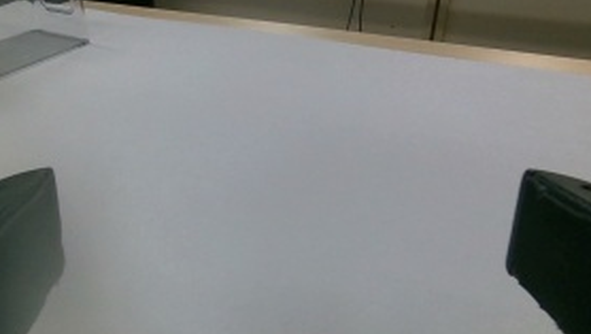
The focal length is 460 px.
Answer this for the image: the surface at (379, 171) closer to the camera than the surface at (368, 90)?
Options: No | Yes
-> Yes
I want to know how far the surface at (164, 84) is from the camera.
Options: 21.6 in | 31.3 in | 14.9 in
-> 14.9 in
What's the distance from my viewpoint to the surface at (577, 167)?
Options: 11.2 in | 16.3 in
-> 11.2 in
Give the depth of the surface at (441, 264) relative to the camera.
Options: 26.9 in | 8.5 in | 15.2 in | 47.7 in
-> 8.5 in
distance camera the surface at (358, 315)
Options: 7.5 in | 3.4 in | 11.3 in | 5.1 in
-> 7.5 in
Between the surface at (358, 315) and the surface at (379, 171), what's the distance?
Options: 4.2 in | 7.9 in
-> 4.2 in
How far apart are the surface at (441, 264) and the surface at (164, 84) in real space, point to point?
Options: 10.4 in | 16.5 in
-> 10.4 in
